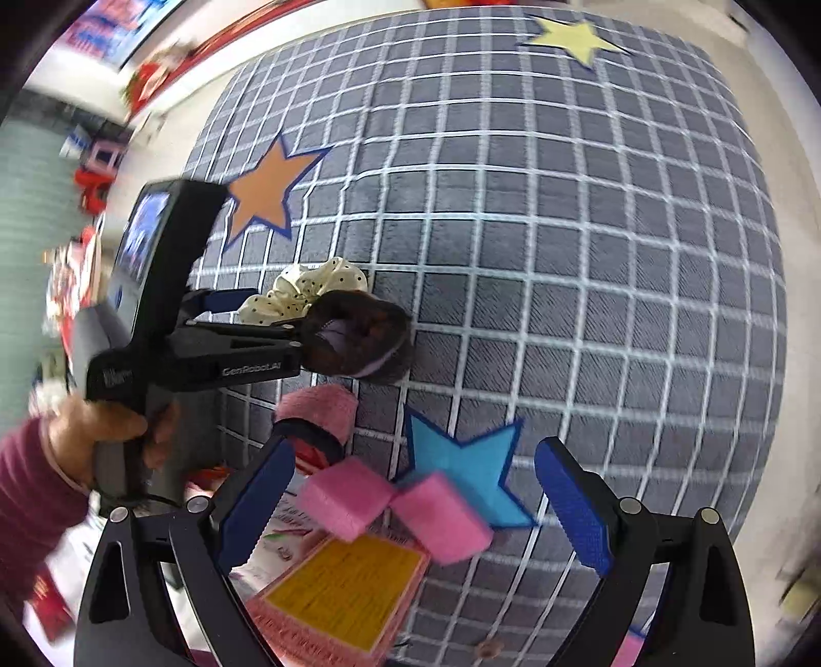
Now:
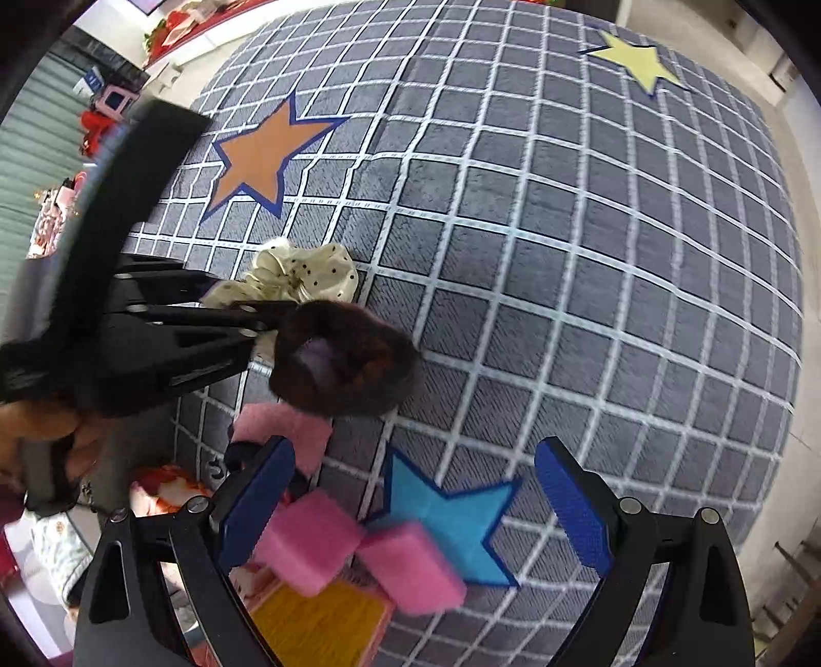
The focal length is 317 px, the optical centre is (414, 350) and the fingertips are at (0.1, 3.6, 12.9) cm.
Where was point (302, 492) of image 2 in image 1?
[338, 459]
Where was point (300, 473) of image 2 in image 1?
[337, 442]
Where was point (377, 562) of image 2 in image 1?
[410, 515]
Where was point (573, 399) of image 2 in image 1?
[553, 343]
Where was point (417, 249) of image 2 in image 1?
[405, 244]
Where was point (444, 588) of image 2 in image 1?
[472, 535]
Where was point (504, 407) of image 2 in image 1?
[495, 359]
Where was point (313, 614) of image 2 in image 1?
[355, 566]
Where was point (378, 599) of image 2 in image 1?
[415, 552]
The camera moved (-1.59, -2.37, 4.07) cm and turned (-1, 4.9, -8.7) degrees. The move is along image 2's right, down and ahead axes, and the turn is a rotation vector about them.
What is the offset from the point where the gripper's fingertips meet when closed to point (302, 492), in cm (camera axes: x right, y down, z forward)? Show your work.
In image 1: (338, 459)
Lens distortion: too large to triangulate
Depth ≈ 17.5 cm
Right of the camera ≈ -7.0 cm
Down from the camera ≈ 8.9 cm
Offset = (right, down, depth) - fingertips = (-7.0, 8.9, 17.5) - (0.1, 3.6, 12.9) = (-7.1, 5.3, 4.6) cm
Between the fingers? no
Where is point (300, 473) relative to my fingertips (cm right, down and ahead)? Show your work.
In image 1: (337, 442)
Lens distortion: too large to triangulate
Depth ≈ 17.1 cm
Right of the camera ≈ -6.8 cm
Down from the camera ≈ 7.4 cm
Offset = (right, down, depth) - fingertips = (-6.8, 7.4, 17.1) - (0.1, 3.6, 12.9) = (-6.9, 3.8, 4.2) cm
Between the fingers? no
